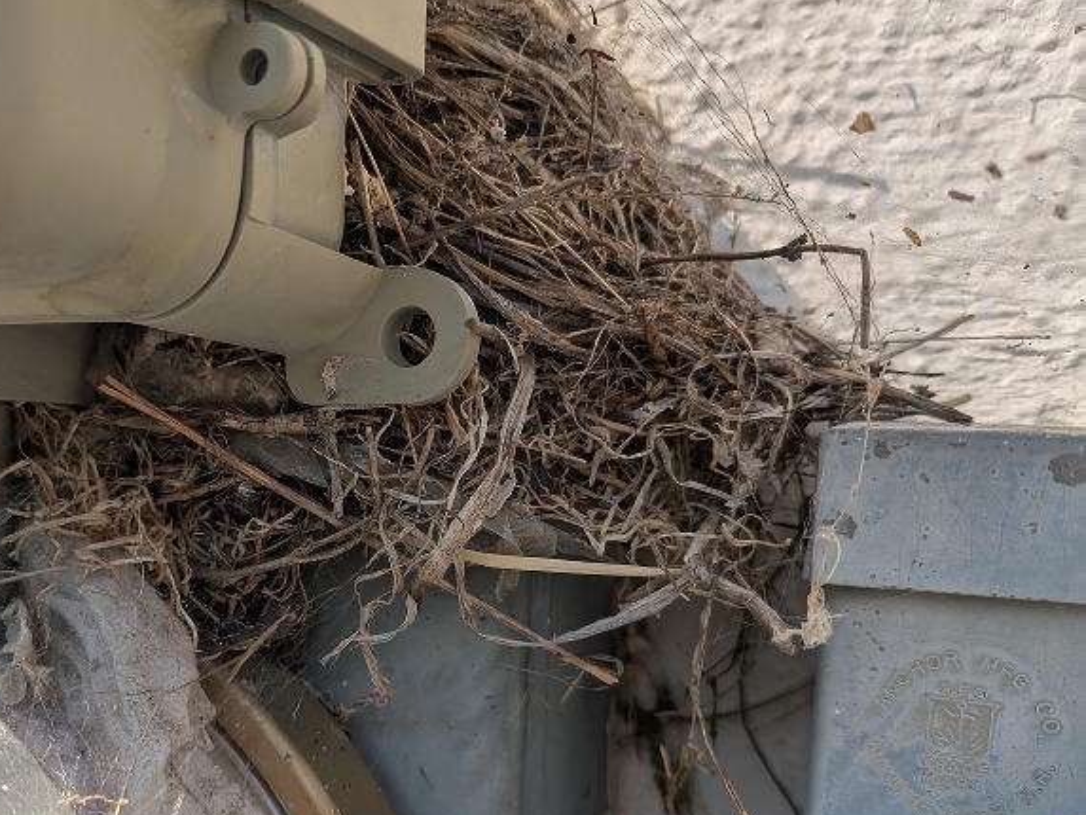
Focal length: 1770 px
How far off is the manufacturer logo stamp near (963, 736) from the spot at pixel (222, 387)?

143 mm.

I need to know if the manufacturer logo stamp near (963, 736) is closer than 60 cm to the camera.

Yes.

